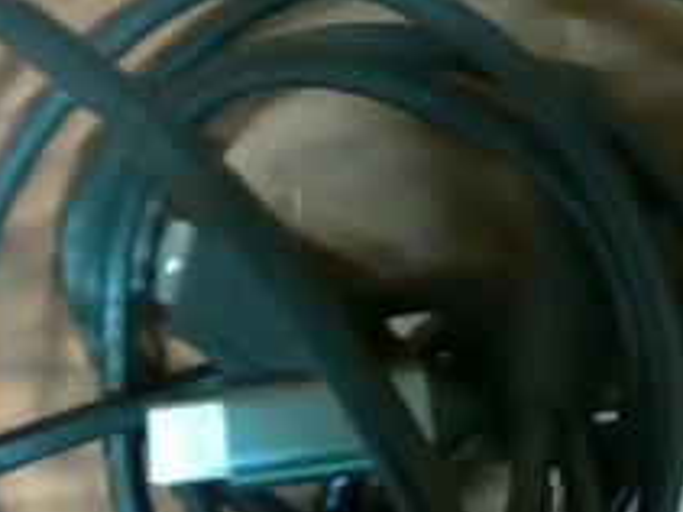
Input: Distance, the point at (522, 153) to the point at (224, 406) (inches)? No need to be exact.
Output: 2
Input: What's the as-the-crow-flies distance from the point at (516, 98) to the point at (383, 228) (inches)? No need to be exact.
Output: 1
Input: Check whether the point at (318, 241) lies at a greater depth than the point at (629, 390).
Output: yes
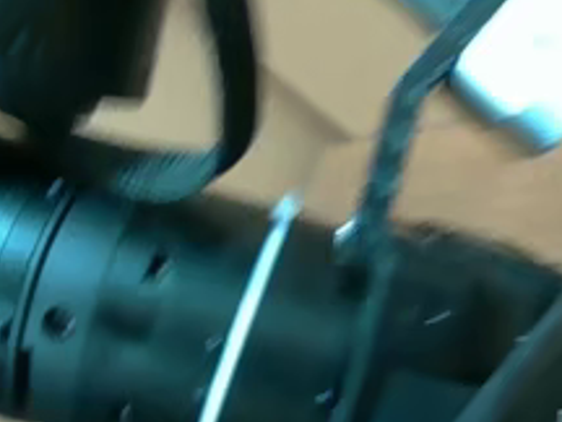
Input: Distance, the point at (375, 95) to the point at (110, 350) (inches)? No need to be exact.
Output: 31
Input: What's the as-the-crow-flies distance from the point at (84, 14) to the point at (160, 282) (inches)? No need to be exact.
Output: 2
Input: Check whether the point at (342, 186) lies at a greater depth than the point at (84, 14).
Output: yes
